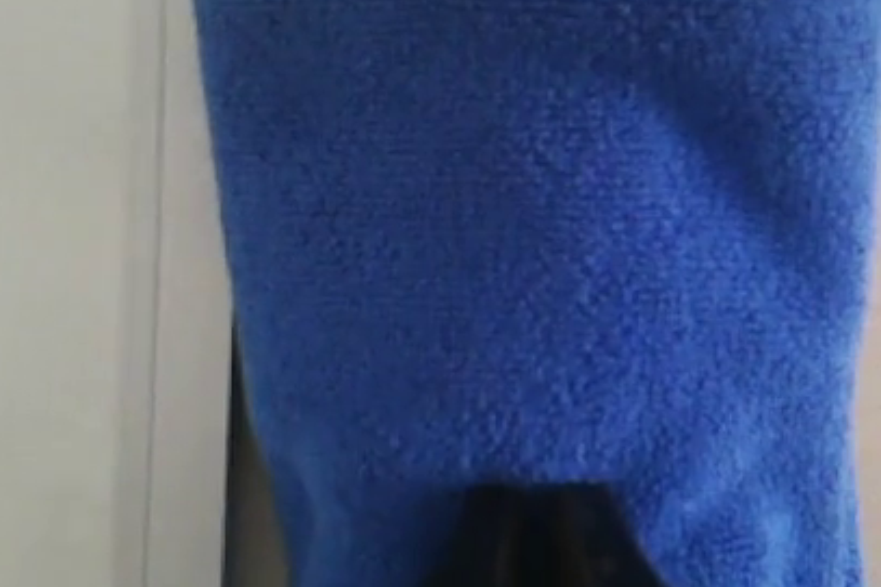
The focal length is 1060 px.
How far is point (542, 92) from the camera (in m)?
0.106
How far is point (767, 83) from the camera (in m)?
0.107
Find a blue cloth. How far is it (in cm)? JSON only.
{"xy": [546, 131], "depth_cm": 10.7}
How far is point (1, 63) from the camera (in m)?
0.139
